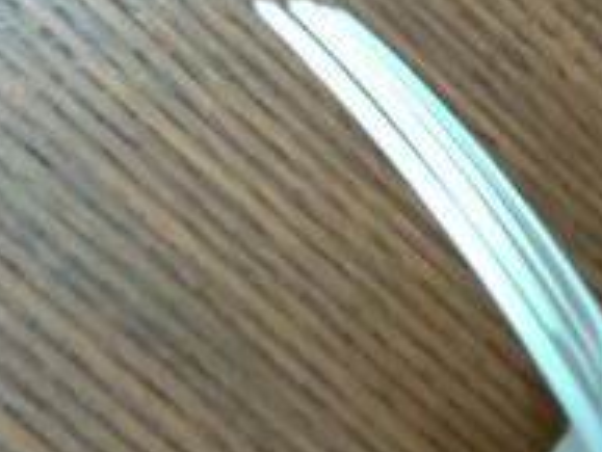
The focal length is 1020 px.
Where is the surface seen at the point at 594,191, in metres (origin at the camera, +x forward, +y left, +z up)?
(0.096, -0.029, 0.003)

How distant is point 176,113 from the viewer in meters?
0.097

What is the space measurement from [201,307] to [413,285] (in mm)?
20

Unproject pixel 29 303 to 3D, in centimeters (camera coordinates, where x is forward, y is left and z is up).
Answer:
(9.9, 2.4, -0.7)

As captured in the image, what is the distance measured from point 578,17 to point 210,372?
0.049m

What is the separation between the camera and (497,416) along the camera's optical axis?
0.319 feet

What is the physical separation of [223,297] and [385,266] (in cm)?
1.5

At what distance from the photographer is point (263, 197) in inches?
3.83

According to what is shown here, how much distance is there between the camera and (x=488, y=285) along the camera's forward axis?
0.096 m

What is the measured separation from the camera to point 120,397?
0.099 m

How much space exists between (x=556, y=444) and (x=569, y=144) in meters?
0.029

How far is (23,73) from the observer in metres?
0.098

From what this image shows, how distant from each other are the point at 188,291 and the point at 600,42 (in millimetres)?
46

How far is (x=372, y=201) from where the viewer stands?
0.097m

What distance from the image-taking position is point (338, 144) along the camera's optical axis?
9.7cm

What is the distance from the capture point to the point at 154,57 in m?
0.097

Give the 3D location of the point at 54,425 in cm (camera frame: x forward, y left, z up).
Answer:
(9.9, 2.2, -1.9)
